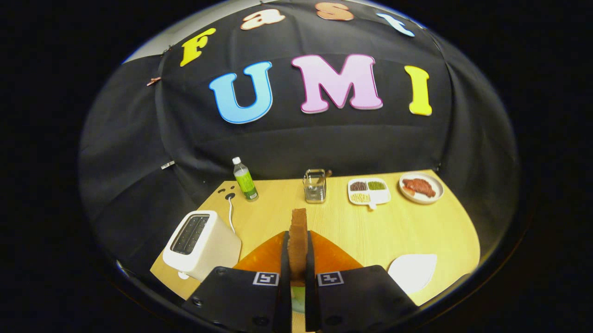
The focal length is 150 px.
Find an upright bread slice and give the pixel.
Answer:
(298,240)

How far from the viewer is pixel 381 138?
60.4 centimetres

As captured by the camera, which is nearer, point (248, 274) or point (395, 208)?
point (248, 274)

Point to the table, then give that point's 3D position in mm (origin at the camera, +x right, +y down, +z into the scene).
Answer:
(399, 226), at (299, 189, 361)

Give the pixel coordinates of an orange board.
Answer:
(331, 254)

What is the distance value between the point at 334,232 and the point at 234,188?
54.0 cm

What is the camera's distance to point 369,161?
0.67 m

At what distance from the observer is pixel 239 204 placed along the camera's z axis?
590 mm

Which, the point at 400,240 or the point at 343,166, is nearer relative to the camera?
the point at 400,240

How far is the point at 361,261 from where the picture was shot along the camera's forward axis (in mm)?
296

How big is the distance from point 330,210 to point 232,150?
1.885 feet

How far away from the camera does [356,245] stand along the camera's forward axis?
346 mm

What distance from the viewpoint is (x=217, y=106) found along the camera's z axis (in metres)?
0.60

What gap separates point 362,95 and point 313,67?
0.24m

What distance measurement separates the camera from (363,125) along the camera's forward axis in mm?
584

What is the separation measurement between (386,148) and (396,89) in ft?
1.07

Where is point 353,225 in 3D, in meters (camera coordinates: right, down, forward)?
(0.162, 0.183, 0.417)

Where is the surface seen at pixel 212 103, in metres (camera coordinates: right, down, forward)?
(-0.438, -0.398, 0.593)

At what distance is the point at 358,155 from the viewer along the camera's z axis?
0.66 metres

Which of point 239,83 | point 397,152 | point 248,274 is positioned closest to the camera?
point 248,274
